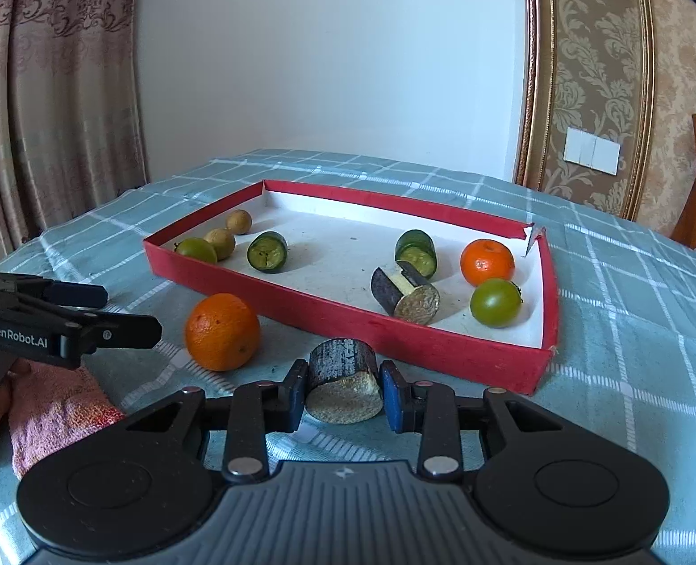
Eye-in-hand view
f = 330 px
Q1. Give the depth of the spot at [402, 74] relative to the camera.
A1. 74 cm.

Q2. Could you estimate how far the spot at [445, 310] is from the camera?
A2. 23 cm.

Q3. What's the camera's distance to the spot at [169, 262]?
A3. 24 cm.

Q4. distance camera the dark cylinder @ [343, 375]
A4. 12 cm.

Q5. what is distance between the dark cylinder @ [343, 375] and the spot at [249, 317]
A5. 7 cm.

